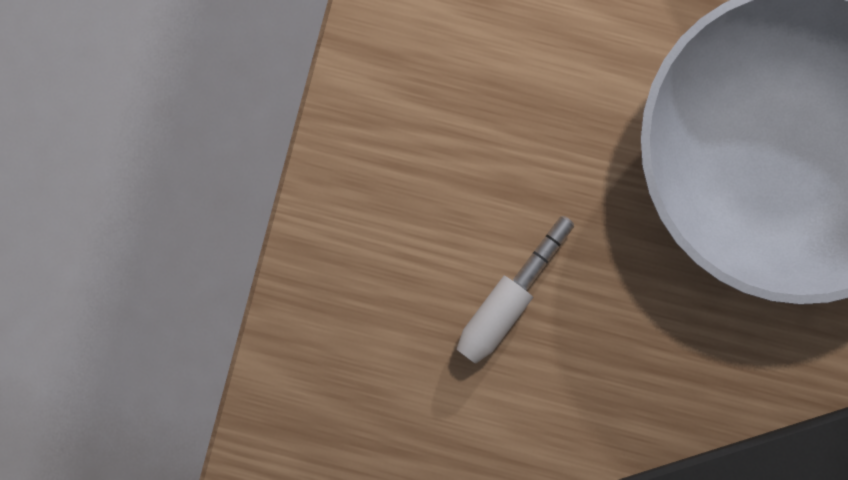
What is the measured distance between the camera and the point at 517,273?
0.481 metres

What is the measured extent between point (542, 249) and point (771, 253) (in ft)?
0.267

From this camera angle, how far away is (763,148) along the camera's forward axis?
0.487 metres

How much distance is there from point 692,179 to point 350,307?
0.431ft

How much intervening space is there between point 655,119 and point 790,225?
0.218 feet

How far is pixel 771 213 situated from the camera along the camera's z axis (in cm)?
48.5

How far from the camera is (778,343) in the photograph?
19.16 inches

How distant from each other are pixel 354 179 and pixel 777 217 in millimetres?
153

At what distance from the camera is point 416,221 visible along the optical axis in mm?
490

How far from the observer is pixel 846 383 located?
0.486 m

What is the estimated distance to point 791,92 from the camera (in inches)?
19.21

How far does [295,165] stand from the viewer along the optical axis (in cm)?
49.1

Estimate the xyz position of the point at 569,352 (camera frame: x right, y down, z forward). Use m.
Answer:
(0.053, 0.041, 0.487)

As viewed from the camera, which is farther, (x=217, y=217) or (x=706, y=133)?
(x=217, y=217)

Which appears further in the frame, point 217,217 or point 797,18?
point 217,217

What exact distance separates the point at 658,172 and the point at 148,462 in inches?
35.39

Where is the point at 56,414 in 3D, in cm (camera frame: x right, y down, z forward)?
(-34.6, 16.4, 126.8)

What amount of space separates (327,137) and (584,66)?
0.320 feet

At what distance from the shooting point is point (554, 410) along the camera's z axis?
48.6 cm

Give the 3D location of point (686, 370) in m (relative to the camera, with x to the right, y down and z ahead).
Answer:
(0.095, 0.047, 0.486)
